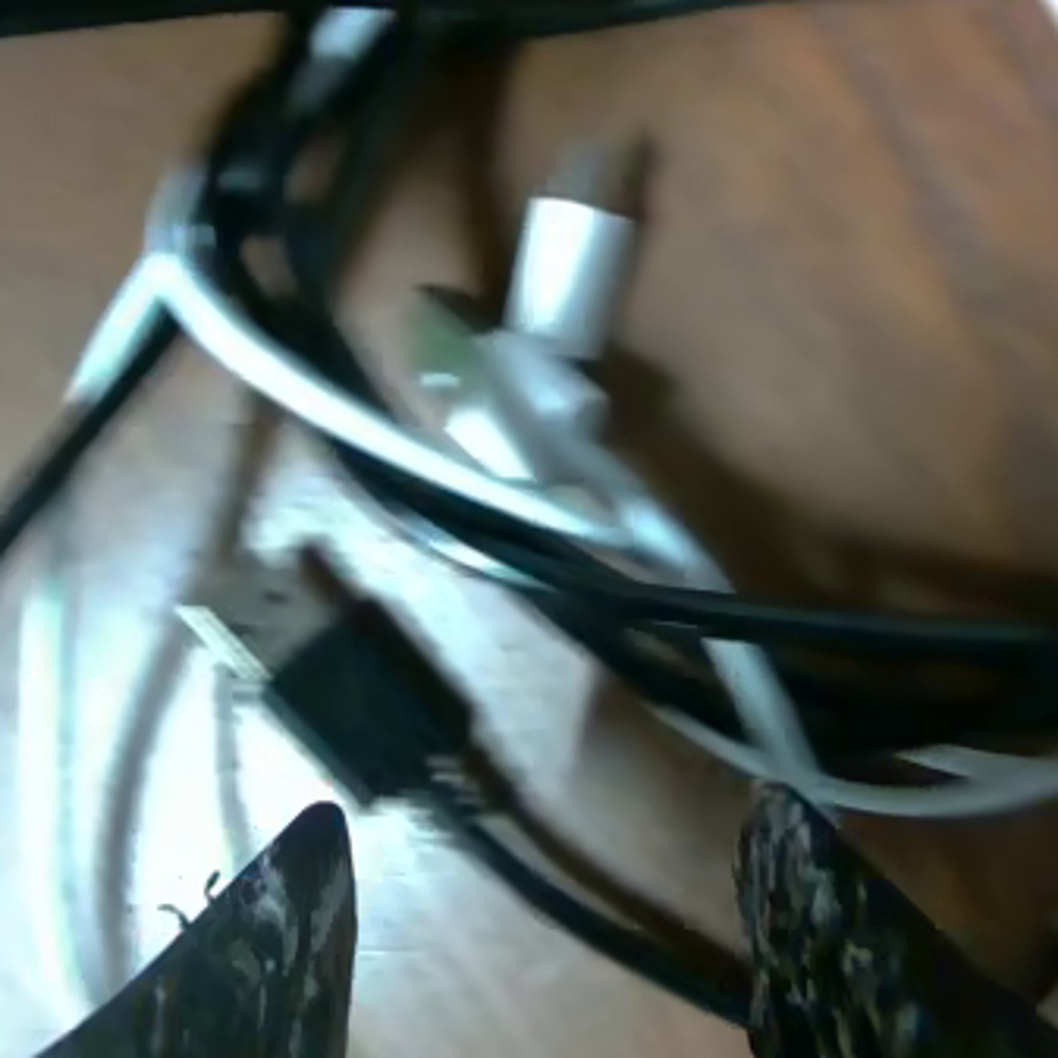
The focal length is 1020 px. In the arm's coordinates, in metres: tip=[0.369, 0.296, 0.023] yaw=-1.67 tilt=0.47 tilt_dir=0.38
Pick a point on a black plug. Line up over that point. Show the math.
Black plug: at (365, 698)
Spot straight below the gripper: (580, 819)
Error right in the picture ~ -0.025 m
Error up in the picture ~ 0.016 m
Picture right, in the arm's axes = (cos(yaw), sin(yaw)) = (cos(-1.67), sin(-1.67)) = (-0.099, -0.995)
Picture up, in the arm's axes = (-sin(yaw), cos(yaw)) = (0.995, -0.099)
Move = error right * picture right + error up * picture up = -0.025 * (-0.099, -0.995) + 0.016 * (0.995, -0.099) = (0.018, 0.023) m
New position = tip + move = (0.369, 0.296) + (0.018, 0.023) = (0.387, 0.319) m
Length of the move = sqrt(0.018**2 + 0.023**2) = 0.029 m
Already lined up (within 0.02 m)? 0.029 >= 0.02, so no
